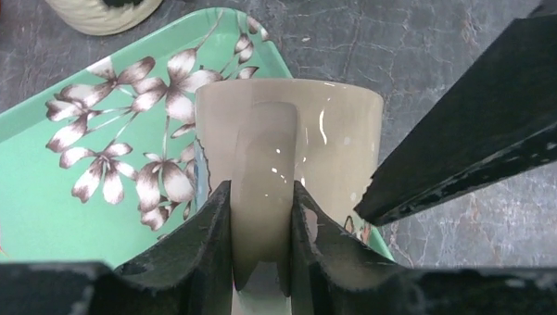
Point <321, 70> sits 275 millimetres from the camera.
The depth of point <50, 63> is 307 millimetres.
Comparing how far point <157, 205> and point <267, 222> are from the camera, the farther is point <157, 205>.
